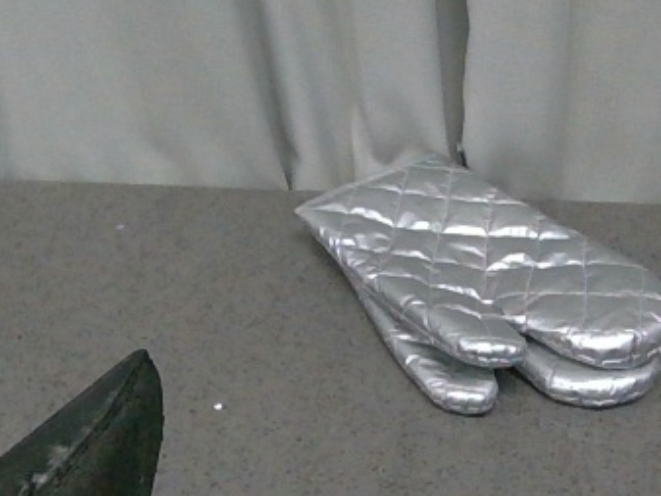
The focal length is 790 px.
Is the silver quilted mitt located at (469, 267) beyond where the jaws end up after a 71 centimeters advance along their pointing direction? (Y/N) N
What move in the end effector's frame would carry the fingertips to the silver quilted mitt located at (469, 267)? right: 3.5 centimeters, down: 23.0 centimeters, forward: 37.7 centimeters
